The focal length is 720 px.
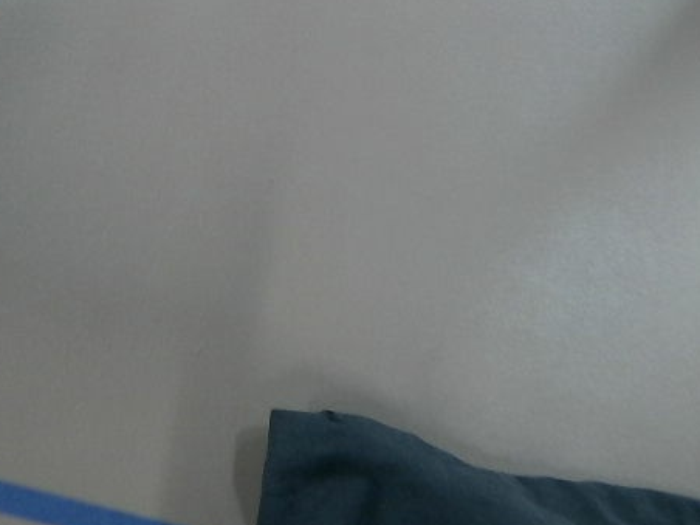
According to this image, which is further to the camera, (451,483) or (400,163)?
(400,163)

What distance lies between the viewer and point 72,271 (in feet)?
0.921

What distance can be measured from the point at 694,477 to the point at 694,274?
9.2cm

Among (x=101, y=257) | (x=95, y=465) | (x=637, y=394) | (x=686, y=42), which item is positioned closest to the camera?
(x=95, y=465)

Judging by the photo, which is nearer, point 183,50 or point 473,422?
point 473,422

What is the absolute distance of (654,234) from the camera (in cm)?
33.4

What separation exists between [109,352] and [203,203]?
7.0cm

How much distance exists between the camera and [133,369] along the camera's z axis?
0.273 metres

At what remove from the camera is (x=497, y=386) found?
296 millimetres

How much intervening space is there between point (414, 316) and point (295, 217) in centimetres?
6.5

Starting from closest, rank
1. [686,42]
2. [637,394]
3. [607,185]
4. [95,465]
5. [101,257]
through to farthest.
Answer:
1. [95,465]
2. [101,257]
3. [637,394]
4. [607,185]
5. [686,42]

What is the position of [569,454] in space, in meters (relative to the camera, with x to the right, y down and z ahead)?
(0.090, 0.079, 0.292)

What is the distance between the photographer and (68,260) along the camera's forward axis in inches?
11.10

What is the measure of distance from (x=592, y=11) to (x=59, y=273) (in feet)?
0.939

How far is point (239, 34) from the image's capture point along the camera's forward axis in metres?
0.328

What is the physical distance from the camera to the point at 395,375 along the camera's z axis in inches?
11.41

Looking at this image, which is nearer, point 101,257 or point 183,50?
point 101,257

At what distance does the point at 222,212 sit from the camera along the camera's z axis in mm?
299

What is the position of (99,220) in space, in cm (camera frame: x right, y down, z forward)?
(-9.9, -1.7, 28.9)

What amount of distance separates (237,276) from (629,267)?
176mm

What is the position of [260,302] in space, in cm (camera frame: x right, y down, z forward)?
(-3.6, 1.6, 29.0)

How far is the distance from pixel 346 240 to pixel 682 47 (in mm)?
215

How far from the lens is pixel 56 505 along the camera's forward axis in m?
0.254
